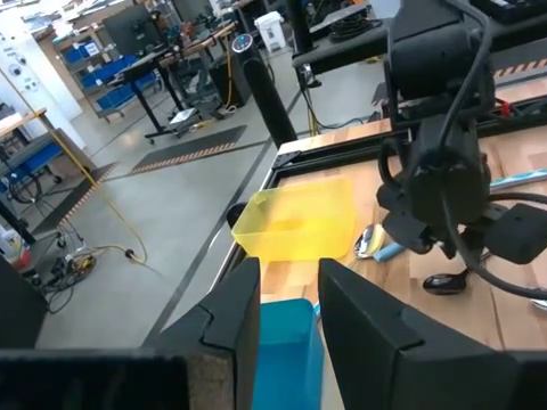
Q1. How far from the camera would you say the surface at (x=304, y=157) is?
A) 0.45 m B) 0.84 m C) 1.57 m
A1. B

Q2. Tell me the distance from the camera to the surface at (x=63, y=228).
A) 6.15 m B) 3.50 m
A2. B

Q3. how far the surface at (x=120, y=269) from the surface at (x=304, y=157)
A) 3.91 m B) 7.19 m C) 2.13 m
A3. C

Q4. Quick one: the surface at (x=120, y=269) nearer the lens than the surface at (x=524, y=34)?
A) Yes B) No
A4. B

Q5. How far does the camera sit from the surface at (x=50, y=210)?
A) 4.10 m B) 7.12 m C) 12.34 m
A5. A

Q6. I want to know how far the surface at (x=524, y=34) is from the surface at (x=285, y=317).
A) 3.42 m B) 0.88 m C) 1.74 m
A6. B

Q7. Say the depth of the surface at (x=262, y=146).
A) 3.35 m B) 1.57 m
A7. A

